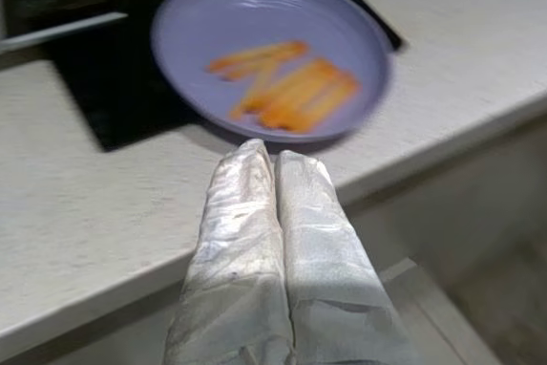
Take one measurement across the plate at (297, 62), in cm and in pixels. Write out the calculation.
Actual size ≈ 19.7 cm
Endpoints: (152, 26), (387, 85)
Size in pixels = sqrt((387 - 152)^2 + (85 - 26)^2) = 242 px
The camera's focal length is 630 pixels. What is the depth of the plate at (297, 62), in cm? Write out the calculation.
Distance = focal length * actual size / size in pixels = 630 * 19.7 / 242 = 51.3 cm
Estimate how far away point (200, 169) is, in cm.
46.6
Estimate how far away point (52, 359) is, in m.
0.44
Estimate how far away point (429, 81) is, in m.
0.55
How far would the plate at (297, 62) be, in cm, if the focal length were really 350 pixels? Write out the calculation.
Distance = focal length * actual size / size in pixels = 350 * 19.7 / 242 = 28.5 cm
